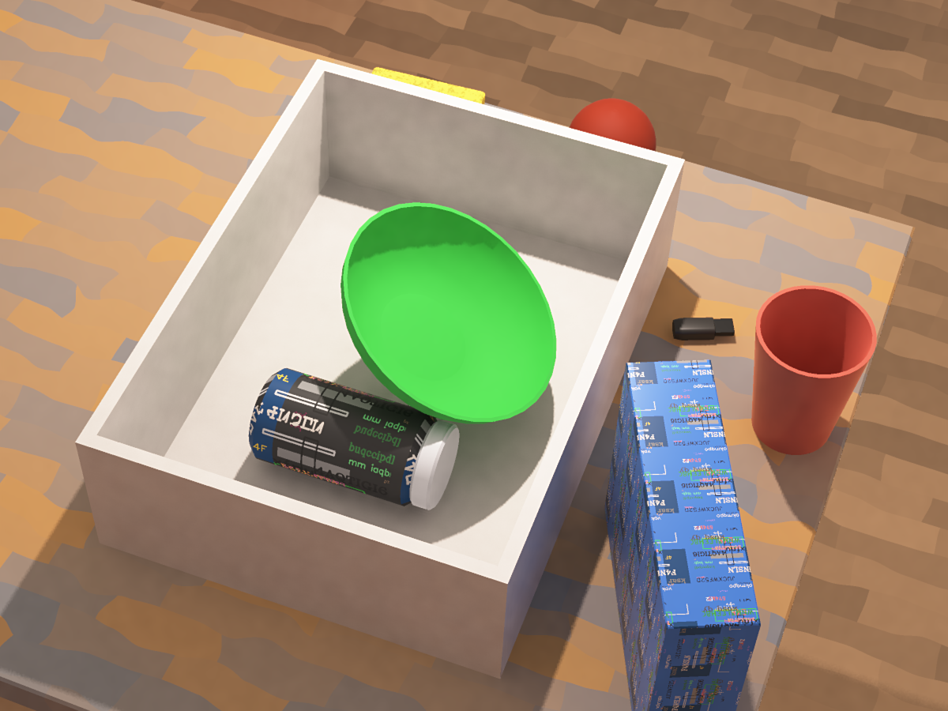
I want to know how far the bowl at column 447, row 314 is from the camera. 1.4 meters.
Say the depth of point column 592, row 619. 1.3 meters.
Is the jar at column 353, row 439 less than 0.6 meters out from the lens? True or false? False.
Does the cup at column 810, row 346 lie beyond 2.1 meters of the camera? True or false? False.
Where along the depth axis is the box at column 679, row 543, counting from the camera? 1.1 meters.
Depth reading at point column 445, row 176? 1.5 meters.
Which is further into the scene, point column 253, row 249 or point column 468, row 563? Point column 253, row 249.
